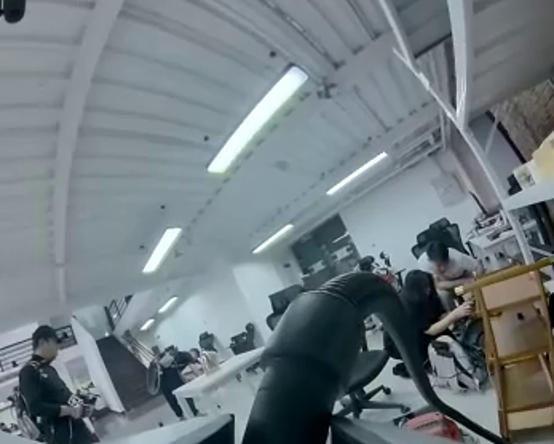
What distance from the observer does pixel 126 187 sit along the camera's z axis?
243.3cm

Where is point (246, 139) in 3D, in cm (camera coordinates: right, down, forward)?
(-26.1, -73.0, 219.7)

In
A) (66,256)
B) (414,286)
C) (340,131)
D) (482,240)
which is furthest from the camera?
(340,131)

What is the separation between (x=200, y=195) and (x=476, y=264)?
3242mm

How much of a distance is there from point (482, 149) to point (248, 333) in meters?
4.406

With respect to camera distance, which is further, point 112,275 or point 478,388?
point 112,275

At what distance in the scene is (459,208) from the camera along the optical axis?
14.051 ft

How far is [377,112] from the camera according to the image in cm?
338.4

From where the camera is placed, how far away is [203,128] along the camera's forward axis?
92.61 inches

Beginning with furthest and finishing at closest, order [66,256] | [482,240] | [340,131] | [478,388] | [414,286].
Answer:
[340,131]
[66,256]
[482,240]
[414,286]
[478,388]

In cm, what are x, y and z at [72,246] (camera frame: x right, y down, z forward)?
(-256.2, 13.6, 256.0)

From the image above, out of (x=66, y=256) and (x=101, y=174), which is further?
(x=66, y=256)

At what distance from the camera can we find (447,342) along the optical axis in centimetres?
115.7

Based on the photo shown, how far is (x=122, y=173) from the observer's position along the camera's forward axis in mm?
2235

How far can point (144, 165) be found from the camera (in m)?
2.337

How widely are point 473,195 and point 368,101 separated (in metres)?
1.840

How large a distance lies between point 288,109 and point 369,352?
250.0 cm

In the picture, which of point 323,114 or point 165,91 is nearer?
point 165,91

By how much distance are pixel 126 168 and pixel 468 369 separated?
318.3 centimetres

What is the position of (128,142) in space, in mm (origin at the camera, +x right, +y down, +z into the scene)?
(-1271, -756, 2011)

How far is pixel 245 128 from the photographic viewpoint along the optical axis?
2.075 metres

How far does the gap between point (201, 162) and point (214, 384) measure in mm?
2283

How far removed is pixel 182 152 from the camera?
2477mm
